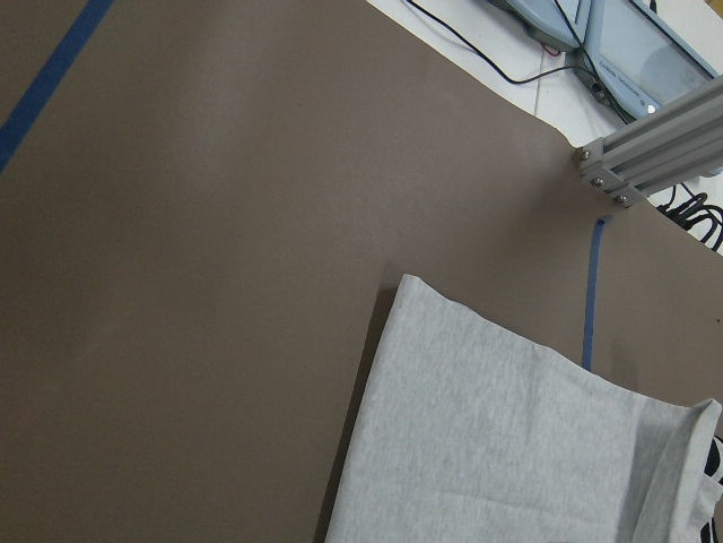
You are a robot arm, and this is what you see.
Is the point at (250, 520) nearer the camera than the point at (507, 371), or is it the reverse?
point at (250, 520)
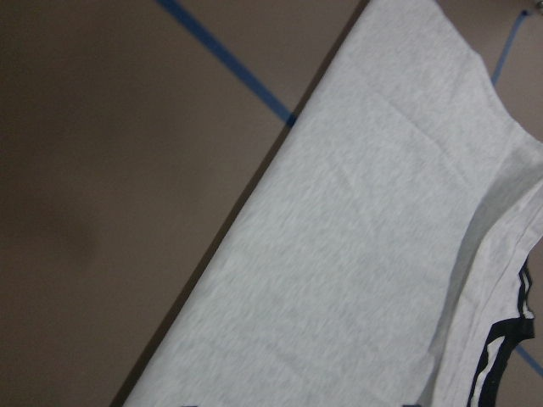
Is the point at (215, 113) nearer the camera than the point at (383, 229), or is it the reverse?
point at (215, 113)
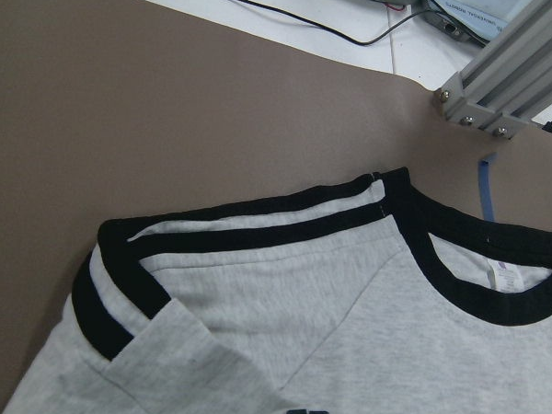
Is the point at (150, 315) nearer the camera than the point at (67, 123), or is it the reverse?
point at (150, 315)
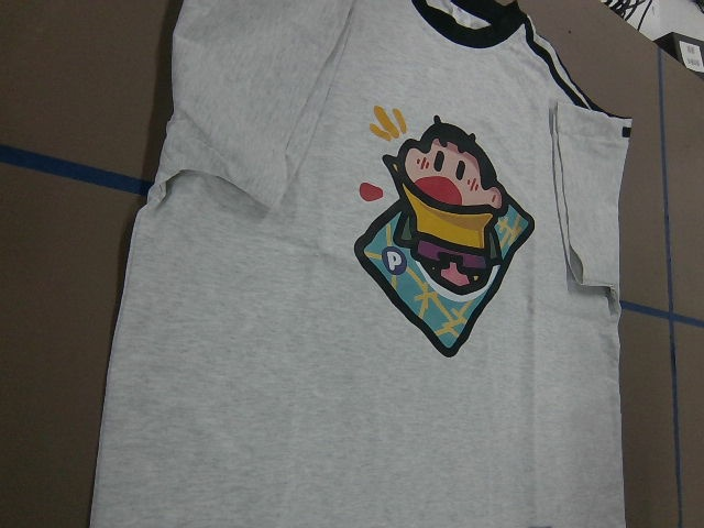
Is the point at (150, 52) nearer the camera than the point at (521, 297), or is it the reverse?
point at (150, 52)
